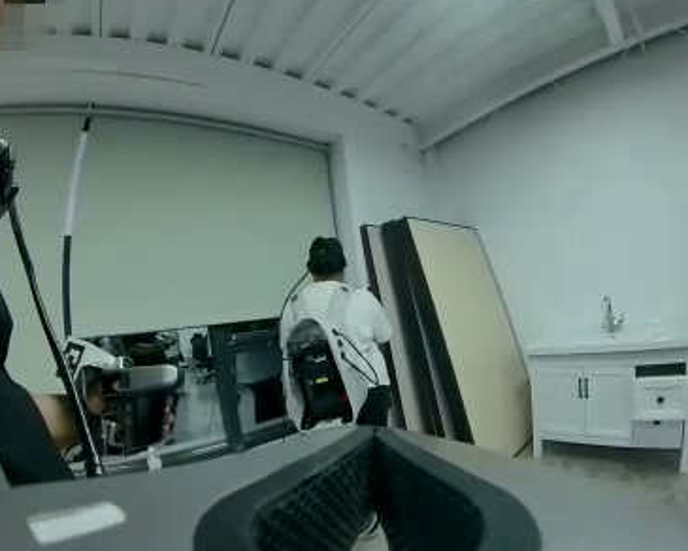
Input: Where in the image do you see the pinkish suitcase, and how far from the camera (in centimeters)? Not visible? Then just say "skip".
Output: skip
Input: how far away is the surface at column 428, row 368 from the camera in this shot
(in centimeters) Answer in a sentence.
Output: The depth of the surface at column 428, row 368 is 178 cm.
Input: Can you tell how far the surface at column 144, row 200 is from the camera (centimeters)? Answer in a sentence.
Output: Measured from the camera, the surface at column 144, row 200 is 159 cm away.
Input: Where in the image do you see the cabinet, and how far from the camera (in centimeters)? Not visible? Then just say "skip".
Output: column 609, row 387, 116 cm
